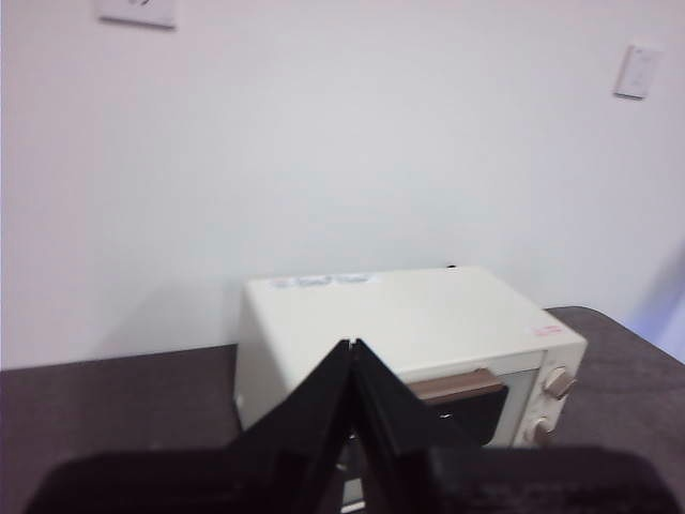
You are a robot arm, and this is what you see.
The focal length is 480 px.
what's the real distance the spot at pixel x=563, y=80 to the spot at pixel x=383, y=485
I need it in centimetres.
93.2 centimeters.
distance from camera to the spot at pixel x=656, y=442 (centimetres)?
73.3 centimeters.
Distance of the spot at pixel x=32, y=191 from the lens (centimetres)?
61.7 centimeters.
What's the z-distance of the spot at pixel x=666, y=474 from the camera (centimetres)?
67.5 centimeters.
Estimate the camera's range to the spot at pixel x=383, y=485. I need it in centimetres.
8.3 centimeters.
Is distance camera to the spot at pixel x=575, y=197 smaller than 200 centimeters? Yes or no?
Yes.
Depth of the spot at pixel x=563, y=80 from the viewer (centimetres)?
86.3 centimeters.
